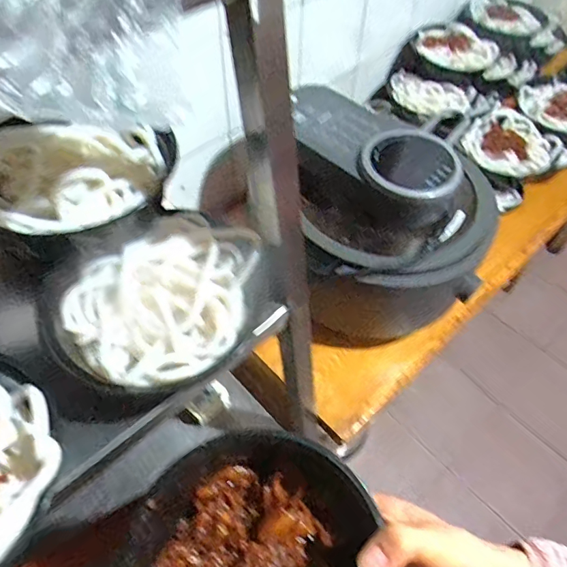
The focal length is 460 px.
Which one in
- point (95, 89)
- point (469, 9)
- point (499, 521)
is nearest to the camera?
point (95, 89)

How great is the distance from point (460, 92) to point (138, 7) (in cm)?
85.3

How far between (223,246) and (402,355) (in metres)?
0.398

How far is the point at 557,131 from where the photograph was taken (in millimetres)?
830

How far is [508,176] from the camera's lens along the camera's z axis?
0.795m

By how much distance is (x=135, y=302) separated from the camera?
36.1 cm

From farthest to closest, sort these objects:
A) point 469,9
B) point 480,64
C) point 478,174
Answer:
point 469,9 > point 480,64 > point 478,174

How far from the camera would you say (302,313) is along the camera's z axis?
1.392 feet

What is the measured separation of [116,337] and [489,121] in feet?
2.593

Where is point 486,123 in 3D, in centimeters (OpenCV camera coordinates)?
(37.6, -29.7, 85.0)

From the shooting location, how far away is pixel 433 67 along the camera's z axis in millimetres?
905

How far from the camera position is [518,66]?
1.029m

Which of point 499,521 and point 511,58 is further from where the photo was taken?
point 499,521

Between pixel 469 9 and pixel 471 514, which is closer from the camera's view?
pixel 469 9

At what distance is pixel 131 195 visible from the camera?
1.166ft

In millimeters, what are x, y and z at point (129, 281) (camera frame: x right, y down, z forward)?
(-122, -1, 364)

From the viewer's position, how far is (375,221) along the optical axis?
559mm

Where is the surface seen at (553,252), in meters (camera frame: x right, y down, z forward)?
(1.283, -0.148, 2.188)

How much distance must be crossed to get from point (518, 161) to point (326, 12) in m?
0.426

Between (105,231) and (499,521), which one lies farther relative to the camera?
(499,521)

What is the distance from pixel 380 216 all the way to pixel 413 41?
58.7 centimetres

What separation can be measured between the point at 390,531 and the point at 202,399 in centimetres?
39.3

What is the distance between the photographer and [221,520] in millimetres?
345
